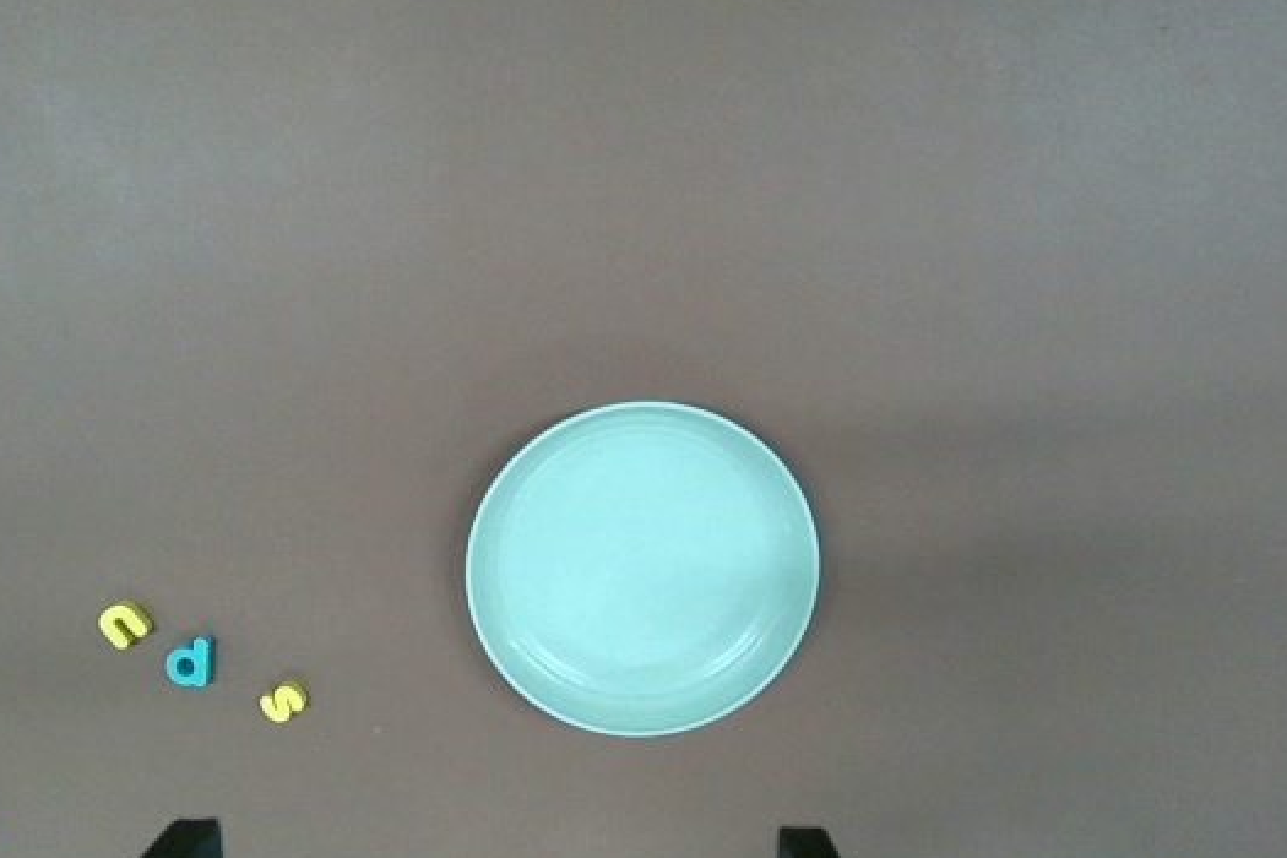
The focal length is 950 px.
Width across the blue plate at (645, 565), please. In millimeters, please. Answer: 199 mm
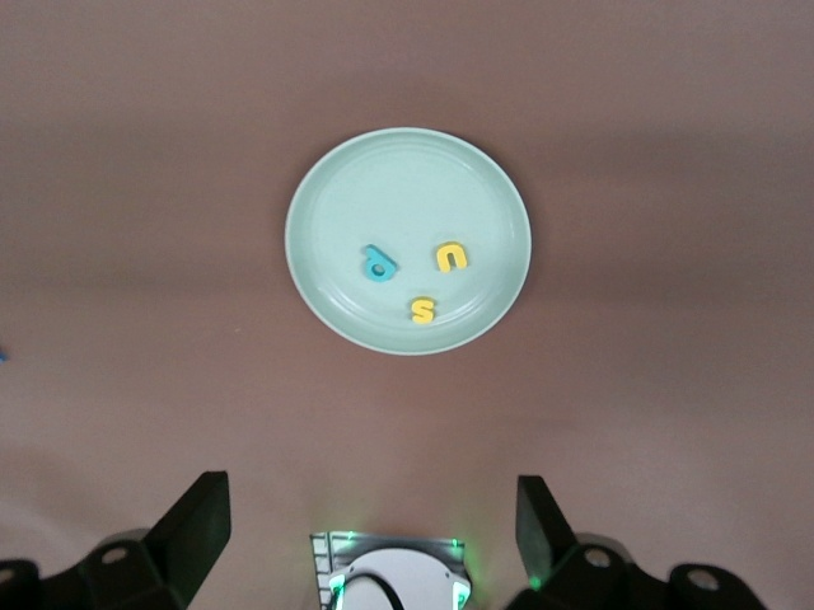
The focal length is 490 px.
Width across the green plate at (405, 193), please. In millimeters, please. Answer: 199 mm
